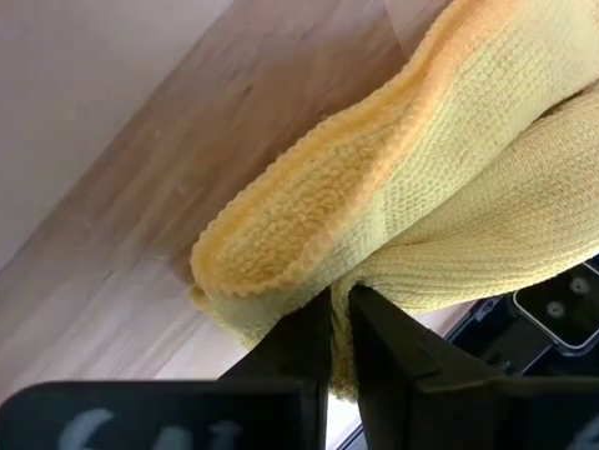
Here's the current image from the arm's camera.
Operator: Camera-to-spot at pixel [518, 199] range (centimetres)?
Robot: 11.1 centimeters
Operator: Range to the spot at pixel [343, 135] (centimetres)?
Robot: 9.8 centimeters
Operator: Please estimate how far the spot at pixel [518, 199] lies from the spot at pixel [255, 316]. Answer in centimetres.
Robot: 7.8 centimeters
